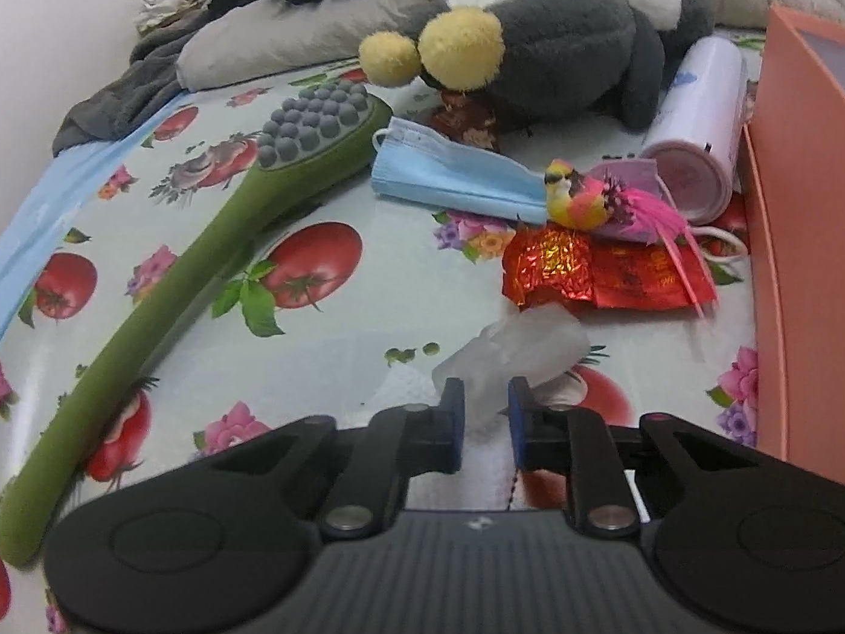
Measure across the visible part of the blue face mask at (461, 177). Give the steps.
Real size ≈ 4.0 cm
Edges: (455, 210), (467, 145)
Size in the image = √((467 − 455)² + (210 − 145)²) = 66 px
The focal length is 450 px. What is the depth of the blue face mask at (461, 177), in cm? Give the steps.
Distance = focal length × real size ÷ size in the image = 450 × 4.0 ÷ 66 = 27.3 cm
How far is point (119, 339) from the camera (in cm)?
20.7
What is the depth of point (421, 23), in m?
0.289
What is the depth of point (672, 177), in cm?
22.6
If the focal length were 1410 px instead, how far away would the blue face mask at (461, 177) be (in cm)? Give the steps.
Distance = focal length × real size ÷ size in the image = 1410 × 4.0 ÷ 66 = 85.5 cm
